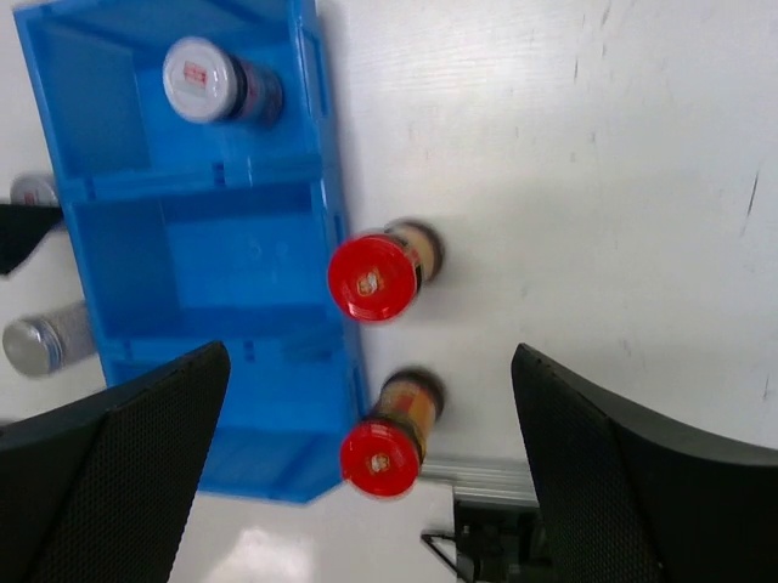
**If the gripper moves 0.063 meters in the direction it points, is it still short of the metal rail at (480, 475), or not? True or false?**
true

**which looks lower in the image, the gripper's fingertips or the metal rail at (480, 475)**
the metal rail at (480, 475)

